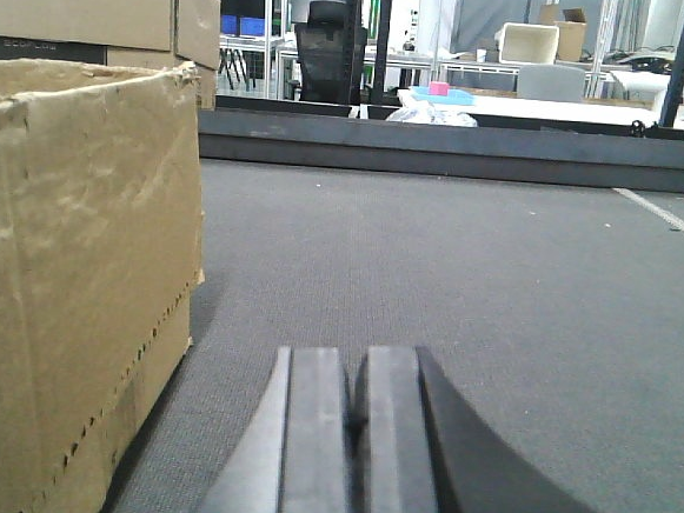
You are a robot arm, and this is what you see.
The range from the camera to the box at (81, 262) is 222 millimetres.
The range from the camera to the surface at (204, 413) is 366 millimetres.
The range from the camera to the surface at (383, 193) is 844 millimetres.
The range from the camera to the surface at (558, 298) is 556 millimetres.
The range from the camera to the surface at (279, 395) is 98 millimetres.
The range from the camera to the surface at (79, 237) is 218 millimetres.
